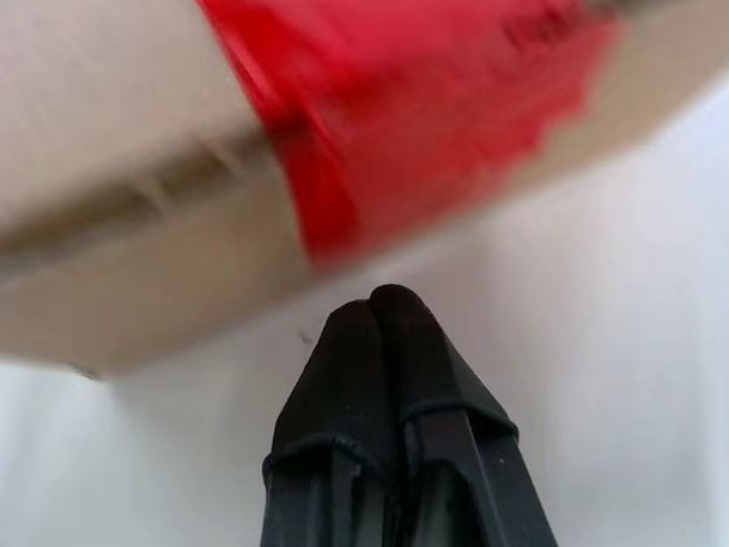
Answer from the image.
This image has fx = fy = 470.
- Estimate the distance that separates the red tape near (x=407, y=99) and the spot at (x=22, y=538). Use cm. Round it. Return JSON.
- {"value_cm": 11}
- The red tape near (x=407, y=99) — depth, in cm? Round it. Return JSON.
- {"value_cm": 6}
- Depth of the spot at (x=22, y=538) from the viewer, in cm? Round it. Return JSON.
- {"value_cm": 9}
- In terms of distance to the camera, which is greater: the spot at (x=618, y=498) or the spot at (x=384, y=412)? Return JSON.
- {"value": "spot at (x=618, y=498)"}
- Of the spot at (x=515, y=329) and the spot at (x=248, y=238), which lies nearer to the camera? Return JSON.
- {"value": "spot at (x=248, y=238)"}
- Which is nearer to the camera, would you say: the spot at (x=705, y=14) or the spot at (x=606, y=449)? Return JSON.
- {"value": "spot at (x=705, y=14)"}
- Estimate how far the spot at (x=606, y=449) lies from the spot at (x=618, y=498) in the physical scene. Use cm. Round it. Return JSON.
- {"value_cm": 1}
